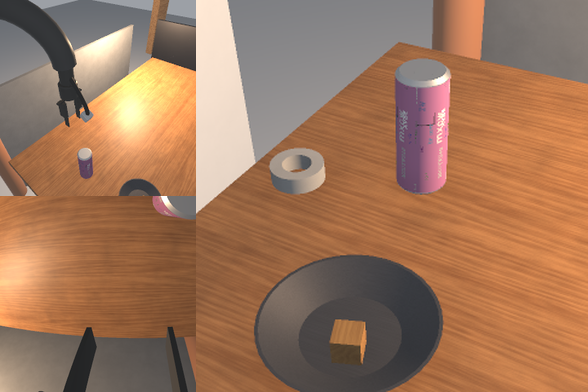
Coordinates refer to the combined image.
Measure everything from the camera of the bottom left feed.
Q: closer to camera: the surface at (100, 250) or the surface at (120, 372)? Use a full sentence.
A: In the depth comparison of the surface at (100, 250) and the surface at (120, 372), the closer one is the surface at (100, 250).
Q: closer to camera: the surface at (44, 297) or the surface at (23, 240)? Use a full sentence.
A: In the depth comparison of the surface at (44, 297) and the surface at (23, 240), the closer one is the surface at (23, 240).
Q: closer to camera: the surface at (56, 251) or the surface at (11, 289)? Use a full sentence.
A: In the depth comparison of the surface at (56, 251) and the surface at (11, 289), the closer one is the surface at (56, 251).
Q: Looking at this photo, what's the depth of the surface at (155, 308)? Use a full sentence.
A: The range from the camera to the surface at (155, 308) is 30.4cm.
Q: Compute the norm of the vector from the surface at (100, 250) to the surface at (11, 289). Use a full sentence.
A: The estimated distance from the surface at (11, 289) to the surface at (100, 250) is 26.3cm.
